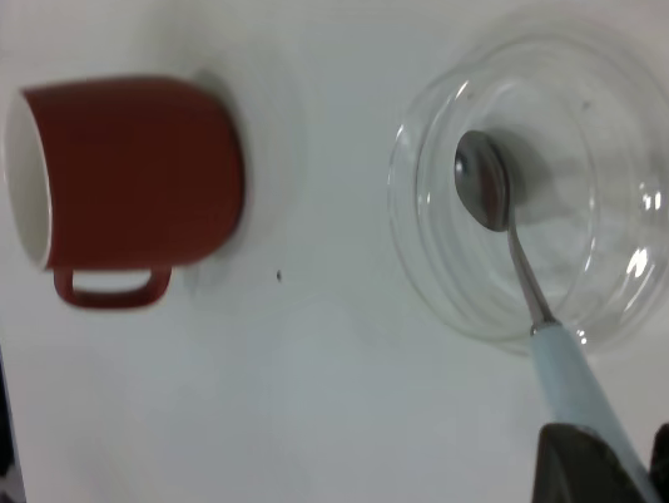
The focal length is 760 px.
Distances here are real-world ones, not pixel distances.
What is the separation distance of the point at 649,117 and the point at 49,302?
1.944ft

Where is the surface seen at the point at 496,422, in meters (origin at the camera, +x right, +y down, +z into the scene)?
(0.051, 0.054, 0.241)

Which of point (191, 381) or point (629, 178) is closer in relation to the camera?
point (629, 178)

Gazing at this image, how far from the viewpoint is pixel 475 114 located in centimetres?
23.2

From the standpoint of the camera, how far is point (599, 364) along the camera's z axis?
0.680 feet

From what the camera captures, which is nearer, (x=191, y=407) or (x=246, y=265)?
(x=246, y=265)

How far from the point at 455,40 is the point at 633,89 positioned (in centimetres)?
6.3

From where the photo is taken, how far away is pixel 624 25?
0.190 m

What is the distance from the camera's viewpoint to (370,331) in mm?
289

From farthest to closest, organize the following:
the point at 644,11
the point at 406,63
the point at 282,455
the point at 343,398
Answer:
the point at 282,455, the point at 343,398, the point at 406,63, the point at 644,11

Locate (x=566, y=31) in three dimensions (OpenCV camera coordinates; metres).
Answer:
(0.061, -0.057, 0.203)

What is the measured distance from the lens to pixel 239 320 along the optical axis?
1.236ft

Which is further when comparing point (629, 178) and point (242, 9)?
point (242, 9)

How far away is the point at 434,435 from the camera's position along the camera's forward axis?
266mm

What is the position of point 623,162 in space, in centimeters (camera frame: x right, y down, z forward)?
(7.2, -2.2, 19.4)

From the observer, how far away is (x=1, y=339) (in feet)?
2.852

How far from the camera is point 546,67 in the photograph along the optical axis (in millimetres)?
209

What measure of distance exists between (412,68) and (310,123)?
0.064 meters

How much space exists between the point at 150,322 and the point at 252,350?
133 mm

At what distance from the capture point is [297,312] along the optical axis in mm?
331

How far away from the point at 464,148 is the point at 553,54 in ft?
0.119

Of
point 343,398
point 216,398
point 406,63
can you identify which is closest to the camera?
point 406,63

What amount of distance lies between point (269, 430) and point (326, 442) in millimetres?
49
